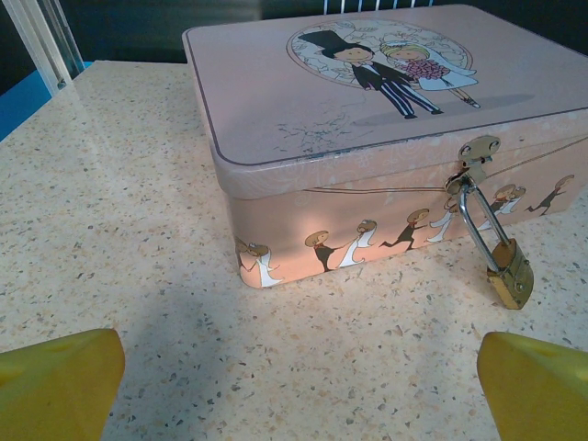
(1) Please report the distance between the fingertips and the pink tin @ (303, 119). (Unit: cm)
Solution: around 11.1 centimetres
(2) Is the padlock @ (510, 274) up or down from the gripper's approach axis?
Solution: down
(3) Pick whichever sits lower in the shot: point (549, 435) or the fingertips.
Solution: point (549, 435)
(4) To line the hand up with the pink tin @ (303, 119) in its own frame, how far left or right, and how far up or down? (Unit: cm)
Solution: right: 0.1 centimetres / up: 3.8 centimetres
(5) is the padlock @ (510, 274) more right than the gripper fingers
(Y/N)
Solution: Y
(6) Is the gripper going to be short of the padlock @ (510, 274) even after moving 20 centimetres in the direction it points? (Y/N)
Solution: N
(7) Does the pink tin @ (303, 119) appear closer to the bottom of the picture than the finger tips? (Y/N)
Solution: N
